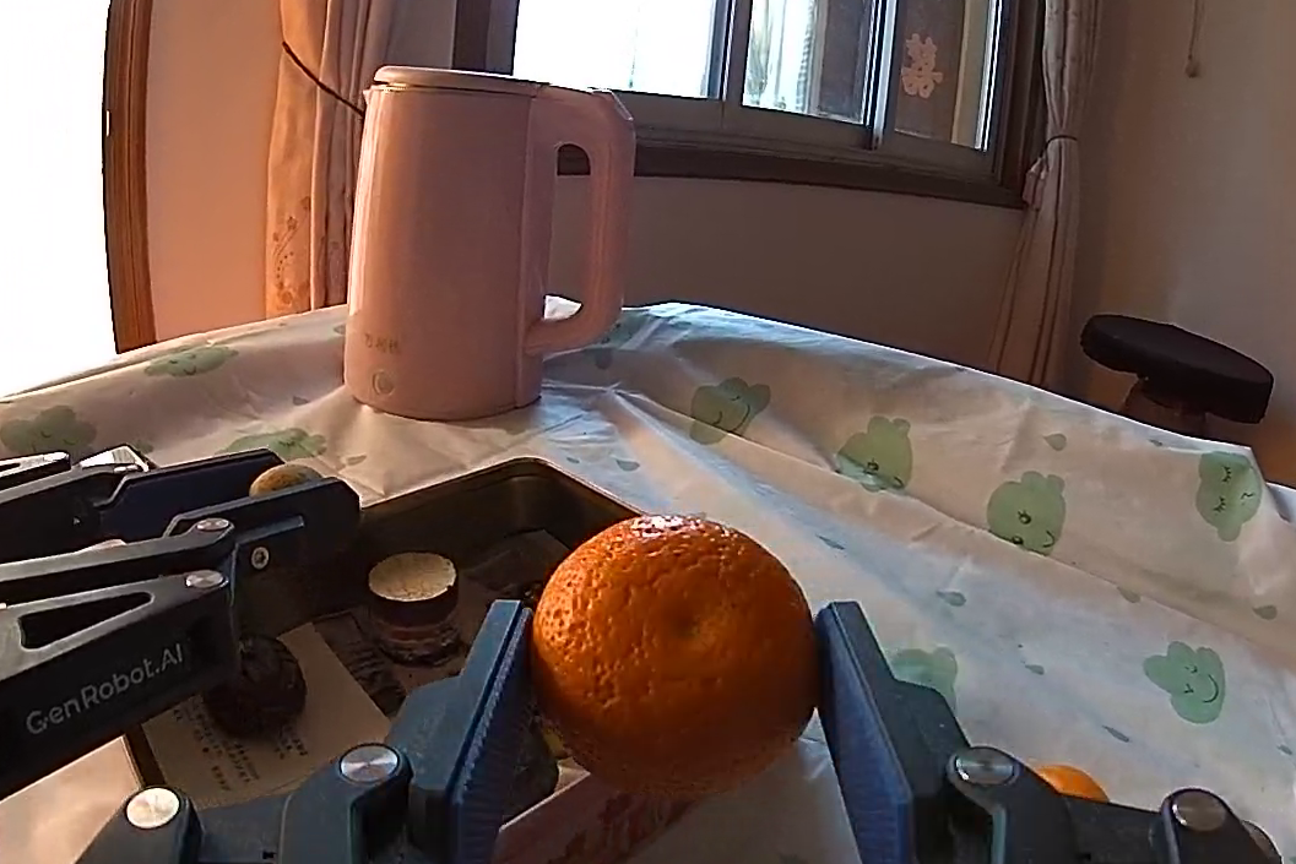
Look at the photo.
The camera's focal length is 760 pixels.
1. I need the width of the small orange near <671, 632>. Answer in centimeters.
4.1 centimetres
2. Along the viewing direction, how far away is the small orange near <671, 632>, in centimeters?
10.3 centimetres
